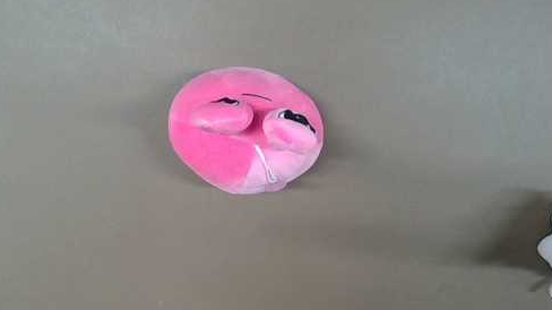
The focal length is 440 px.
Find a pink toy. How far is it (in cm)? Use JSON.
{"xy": [244, 131], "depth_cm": 45.7}
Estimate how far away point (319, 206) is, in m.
0.62
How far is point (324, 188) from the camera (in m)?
0.61
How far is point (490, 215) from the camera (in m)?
0.61
